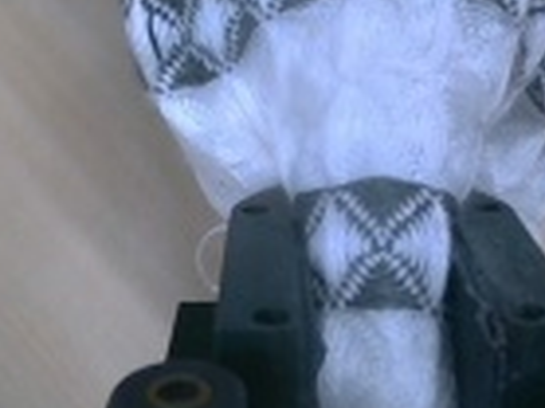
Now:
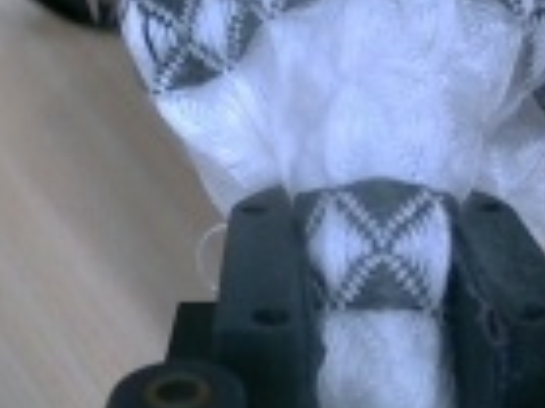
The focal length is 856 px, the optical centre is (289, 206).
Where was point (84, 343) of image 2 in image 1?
out of view
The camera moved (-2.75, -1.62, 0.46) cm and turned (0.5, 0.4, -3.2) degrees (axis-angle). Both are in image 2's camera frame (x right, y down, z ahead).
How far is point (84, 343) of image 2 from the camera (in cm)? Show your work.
In image 1: out of view, so can't triangulate
Depth by eye ≈ 16.0 cm
